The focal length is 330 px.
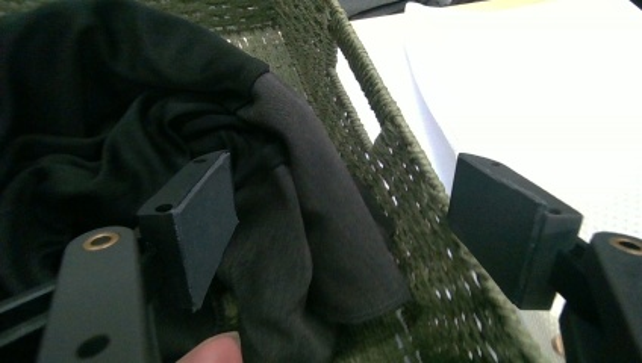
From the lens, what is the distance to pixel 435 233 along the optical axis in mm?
164

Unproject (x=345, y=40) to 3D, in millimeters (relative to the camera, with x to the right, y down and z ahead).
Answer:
(15, -88, 203)

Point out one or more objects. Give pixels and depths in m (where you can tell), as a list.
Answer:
- basket [392,174]: 0.191 m
- dark clothing [114,114]

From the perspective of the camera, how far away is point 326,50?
24.4 cm

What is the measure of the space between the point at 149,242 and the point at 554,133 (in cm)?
39.2

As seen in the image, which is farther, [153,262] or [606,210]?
[606,210]

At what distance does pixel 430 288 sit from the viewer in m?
0.18

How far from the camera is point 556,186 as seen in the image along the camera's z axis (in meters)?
0.30

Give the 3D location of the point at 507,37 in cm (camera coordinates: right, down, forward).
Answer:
(23.3, -18.1, 40.8)

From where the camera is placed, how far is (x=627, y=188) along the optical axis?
0.32 metres

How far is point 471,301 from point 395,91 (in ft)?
0.80

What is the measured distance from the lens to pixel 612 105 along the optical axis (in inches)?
14.69

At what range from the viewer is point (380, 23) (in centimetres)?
39.5

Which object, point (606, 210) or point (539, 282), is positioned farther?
point (606, 210)

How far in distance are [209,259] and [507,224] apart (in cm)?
7.6

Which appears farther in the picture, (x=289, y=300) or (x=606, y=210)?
(x=606, y=210)

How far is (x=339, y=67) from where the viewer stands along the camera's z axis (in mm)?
249

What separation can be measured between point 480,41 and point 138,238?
0.44m
